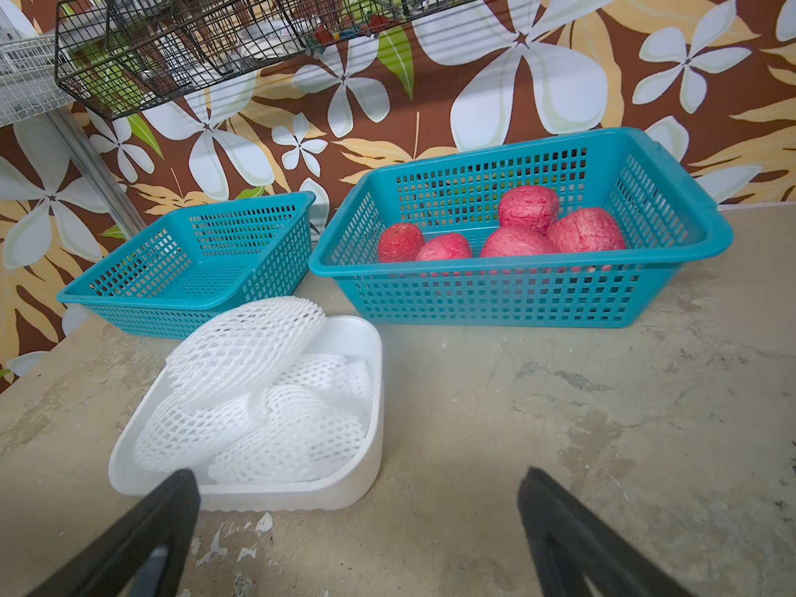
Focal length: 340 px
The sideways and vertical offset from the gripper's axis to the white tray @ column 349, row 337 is 0.9 cm to the left and 10.2 cm down.
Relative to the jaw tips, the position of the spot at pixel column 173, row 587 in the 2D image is lower.
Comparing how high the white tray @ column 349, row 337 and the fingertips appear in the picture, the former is higher.
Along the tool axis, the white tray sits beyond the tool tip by 23.2 cm.
